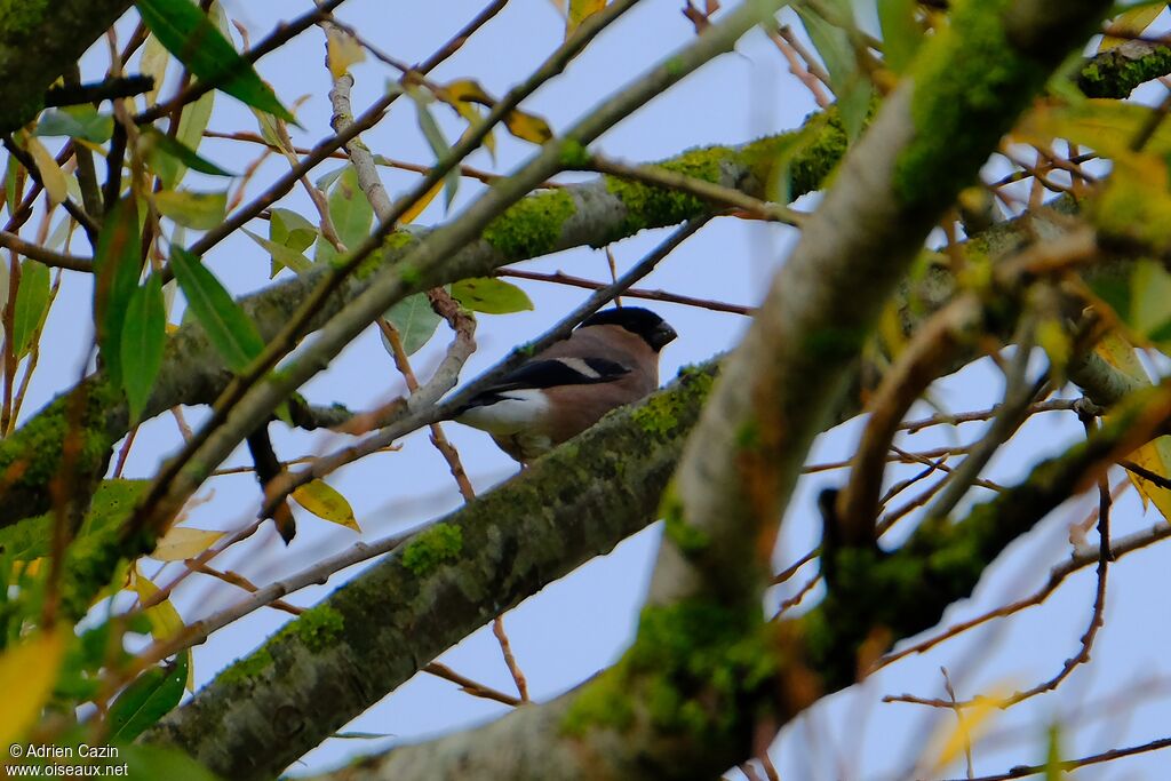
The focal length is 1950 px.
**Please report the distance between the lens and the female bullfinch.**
106.6 cm

